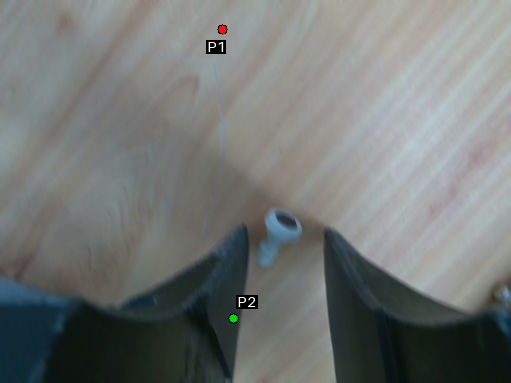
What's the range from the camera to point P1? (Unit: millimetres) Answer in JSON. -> {"value_mm": 137}
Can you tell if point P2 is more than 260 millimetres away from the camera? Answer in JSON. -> {"value": false}
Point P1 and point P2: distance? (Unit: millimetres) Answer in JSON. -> {"value_mm": 107}
